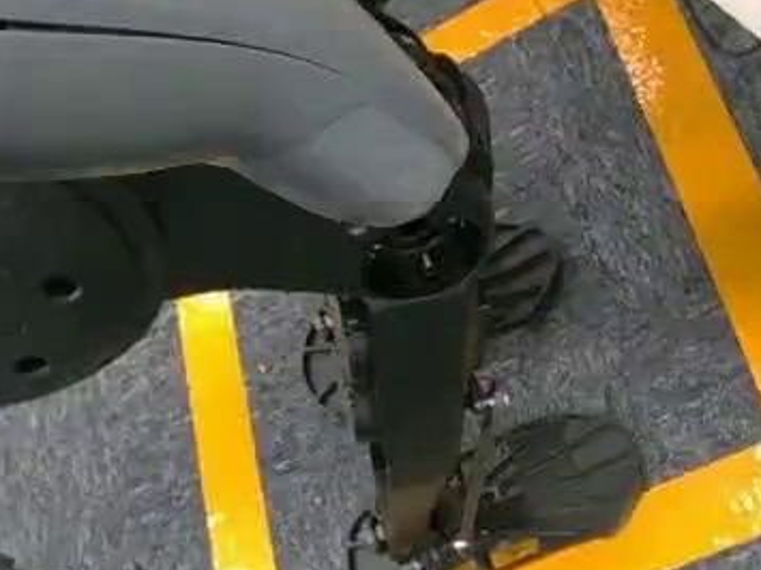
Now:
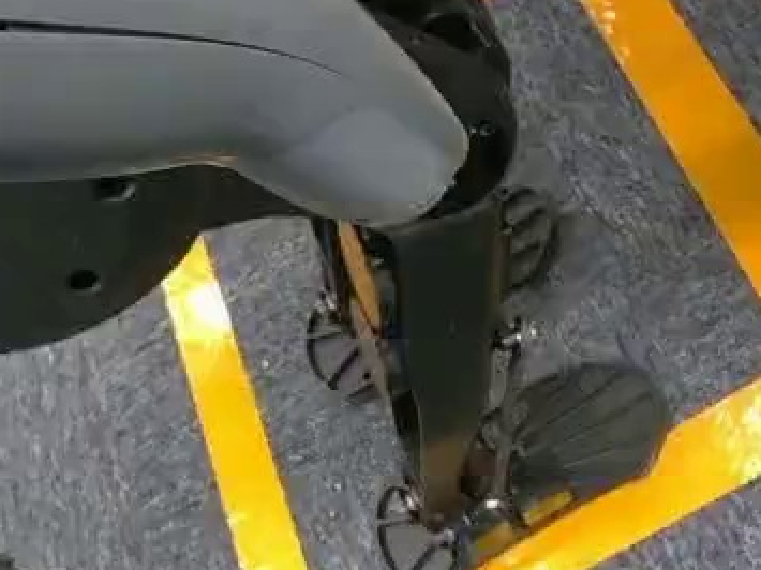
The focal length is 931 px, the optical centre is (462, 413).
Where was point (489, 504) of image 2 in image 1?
[457, 544]
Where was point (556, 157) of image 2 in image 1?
[569, 199]
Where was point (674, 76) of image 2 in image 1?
[696, 133]
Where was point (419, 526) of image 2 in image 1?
[385, 555]
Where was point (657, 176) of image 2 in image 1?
[665, 233]
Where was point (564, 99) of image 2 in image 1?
[585, 142]
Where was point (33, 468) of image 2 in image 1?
[26, 440]
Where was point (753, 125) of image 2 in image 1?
out of view
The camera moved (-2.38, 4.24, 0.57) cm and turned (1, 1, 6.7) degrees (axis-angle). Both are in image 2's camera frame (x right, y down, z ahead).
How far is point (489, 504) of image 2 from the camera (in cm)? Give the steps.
Same point in image 1: (457, 544)
Lens distortion: small
Corrected for the turn = (457, 544) rotated by (-1, -1, -6.7) degrees = (457, 561)
Disparity in y = 561 - 504 = 57 px
Pixels from centre = 561 - 413 = 148 px
Depth = (focal length × move down - pixels from centre × move ahead) / disparity = (931 × 4.24 - 148 × 0.57) / 57 = (3947.44 - 84.36) / 57 = 3863.08 / 57 = 67.8 cm
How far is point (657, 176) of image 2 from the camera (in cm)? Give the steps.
Same point in image 1: (665, 233)
Lens distortion: small
Corrected for the turn = (665, 233) rotated by (-1, -1, -6.7) degrees = (626, 229)
Disparity in y = 229 - 176 = 53 px
Pixels from centre = 229 - 413 = -184 px
Depth = (focal length × move down - pixels from centre × move ahead) / disparity = (931 × 4.24 - (-184) × 0.57) / 53 = (3947.44 - (-104.88)) / 53 = 4052.32 / 53 = 76.5 cm
